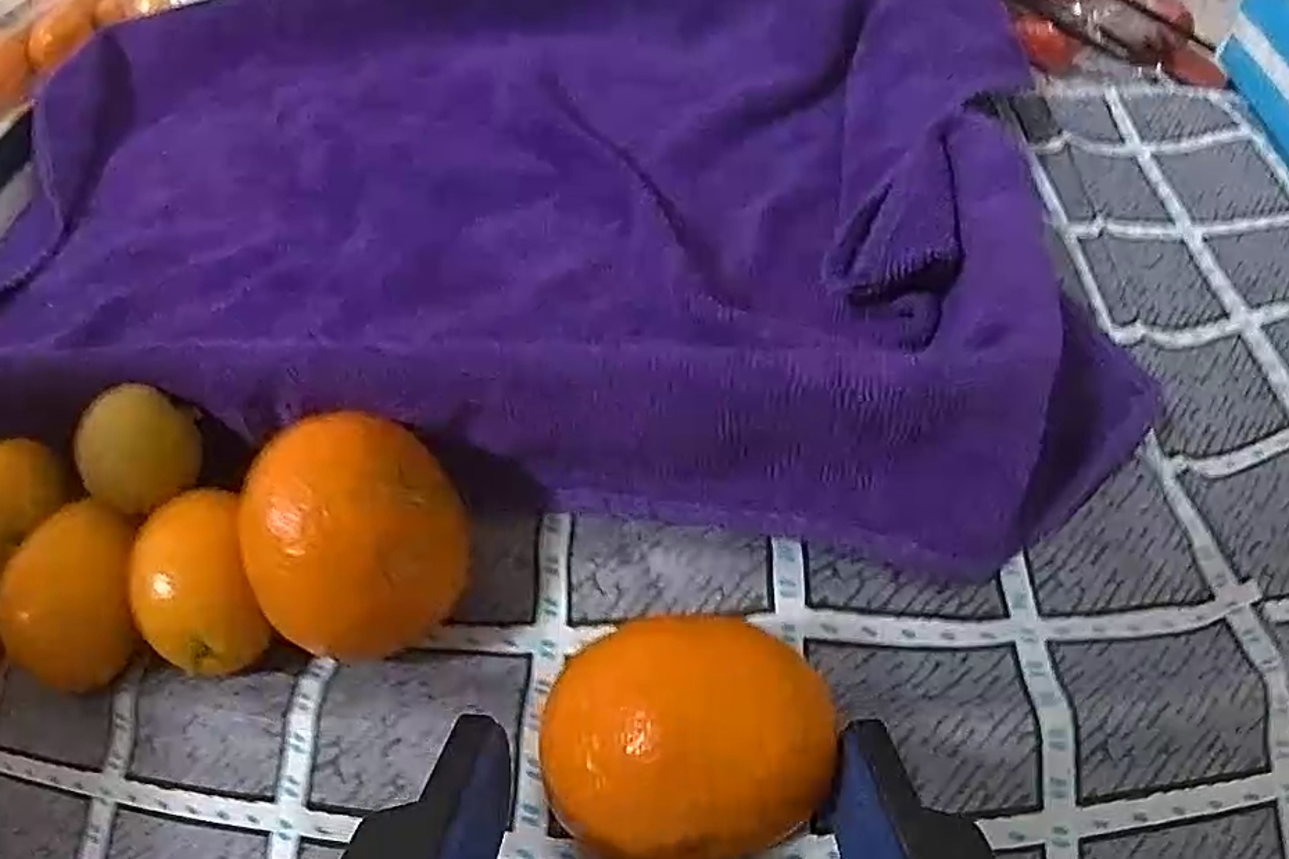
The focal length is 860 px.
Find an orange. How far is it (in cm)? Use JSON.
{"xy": [688, 740], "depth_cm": 9.6}
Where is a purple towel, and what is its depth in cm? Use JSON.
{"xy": [680, 232], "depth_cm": 19.2}
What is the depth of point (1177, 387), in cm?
16.9
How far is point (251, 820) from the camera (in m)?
0.129
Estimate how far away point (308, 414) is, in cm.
14.2
